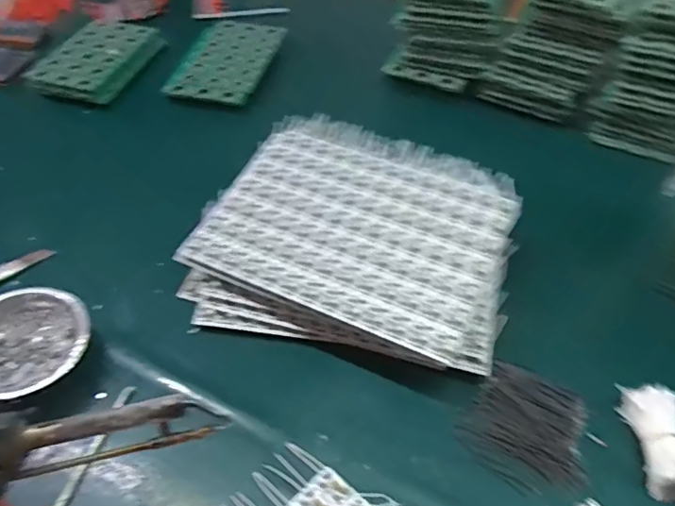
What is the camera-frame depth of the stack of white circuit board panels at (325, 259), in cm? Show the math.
Edge pixels: (174, 253), (499, 322)
Physical size parallel to the image plane ≈ 37.7 cm
Size in pixels = sqrt((499 - 174)^2 + (322 - 253)^2) = 332 px
Focal length ≈ 590 px
Depth = focal length * physical size / size in pixels = 590 * 37.7 / 332 = 67.0 cm
